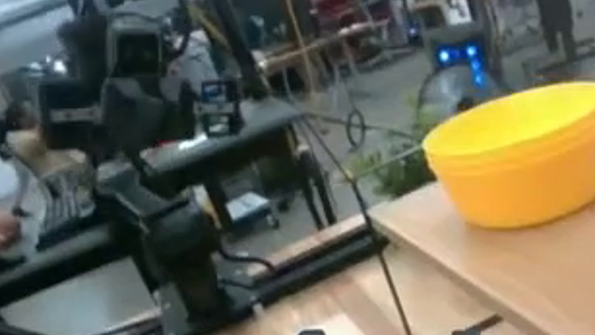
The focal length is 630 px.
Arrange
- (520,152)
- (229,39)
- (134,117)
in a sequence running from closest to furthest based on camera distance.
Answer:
(520,152) < (134,117) < (229,39)

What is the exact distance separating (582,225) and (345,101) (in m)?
4.359

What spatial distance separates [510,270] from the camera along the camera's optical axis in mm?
342

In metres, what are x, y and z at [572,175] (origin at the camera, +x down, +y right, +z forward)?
(0.005, 0.161, 0.361)

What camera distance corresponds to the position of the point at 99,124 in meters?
0.597

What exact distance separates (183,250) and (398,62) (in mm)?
4088

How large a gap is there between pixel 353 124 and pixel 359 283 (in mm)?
3861

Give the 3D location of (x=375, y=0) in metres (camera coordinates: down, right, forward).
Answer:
(-1.166, 0.556, 4.593)

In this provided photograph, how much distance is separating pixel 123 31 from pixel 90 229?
75.3cm

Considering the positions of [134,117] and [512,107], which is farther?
[134,117]

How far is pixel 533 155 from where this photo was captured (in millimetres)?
357

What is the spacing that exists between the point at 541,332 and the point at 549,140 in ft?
0.399

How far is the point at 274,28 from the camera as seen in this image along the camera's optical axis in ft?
15.023

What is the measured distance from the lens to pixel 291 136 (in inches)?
56.40

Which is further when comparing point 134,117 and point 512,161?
point 134,117

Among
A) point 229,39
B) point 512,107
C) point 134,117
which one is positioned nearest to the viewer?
point 512,107

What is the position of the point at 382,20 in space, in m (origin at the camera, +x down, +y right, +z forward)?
(-1.038, 0.616, 4.617)

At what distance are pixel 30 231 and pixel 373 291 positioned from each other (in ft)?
3.158

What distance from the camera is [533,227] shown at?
1.243 ft

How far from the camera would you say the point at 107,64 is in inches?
25.01

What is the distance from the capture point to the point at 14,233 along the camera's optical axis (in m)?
1.387

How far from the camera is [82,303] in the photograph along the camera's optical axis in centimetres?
113.3

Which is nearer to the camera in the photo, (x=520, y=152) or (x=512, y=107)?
(x=520, y=152)
